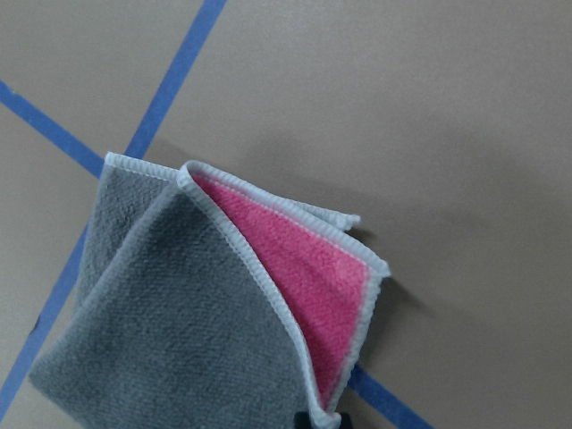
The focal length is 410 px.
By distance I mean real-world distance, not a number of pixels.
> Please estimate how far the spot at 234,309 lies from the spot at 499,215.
About 10.6 centimetres.
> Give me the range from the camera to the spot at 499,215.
About 14.8 centimetres.
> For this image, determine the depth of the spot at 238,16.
About 17.7 centimetres.
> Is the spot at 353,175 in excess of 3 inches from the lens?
Yes.
